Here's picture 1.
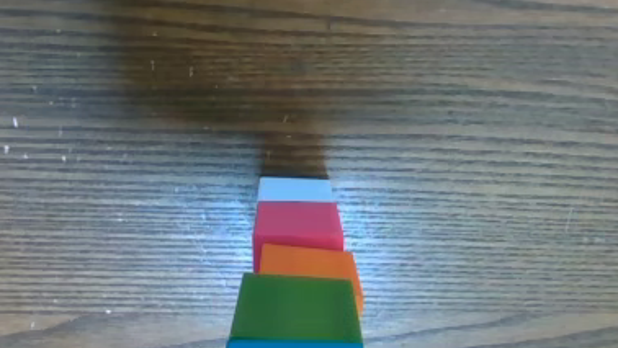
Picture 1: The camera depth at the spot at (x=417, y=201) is 20.3 centimeters.
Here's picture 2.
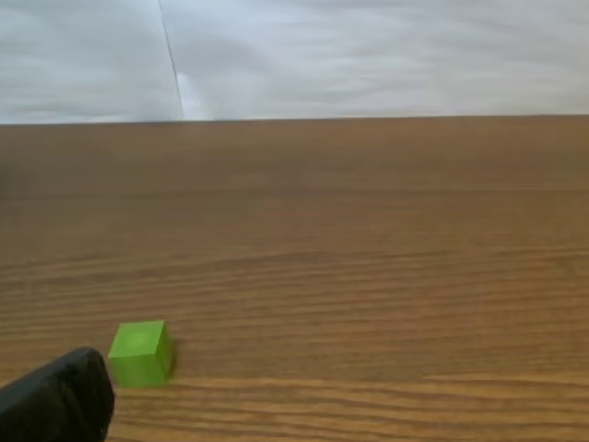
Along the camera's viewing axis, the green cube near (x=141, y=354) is 30.9 centimeters out.
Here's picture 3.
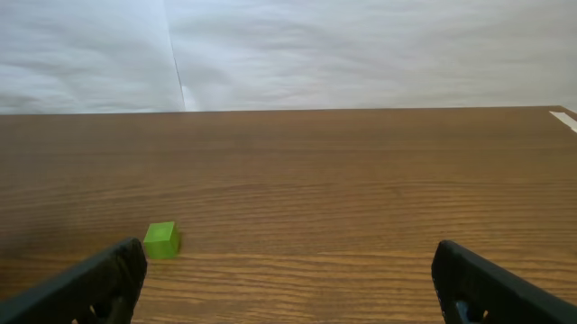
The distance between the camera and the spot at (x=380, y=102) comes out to 62.5 centimeters.
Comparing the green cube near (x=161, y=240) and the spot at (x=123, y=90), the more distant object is the spot at (x=123, y=90).
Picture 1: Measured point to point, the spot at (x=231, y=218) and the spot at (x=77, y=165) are 5.9 centimeters apart.
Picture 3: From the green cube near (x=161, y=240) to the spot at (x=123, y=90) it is 46.2 centimeters.
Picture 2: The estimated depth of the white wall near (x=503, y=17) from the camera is 54.4 centimeters.
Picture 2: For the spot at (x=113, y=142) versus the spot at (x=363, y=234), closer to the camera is the spot at (x=363, y=234).
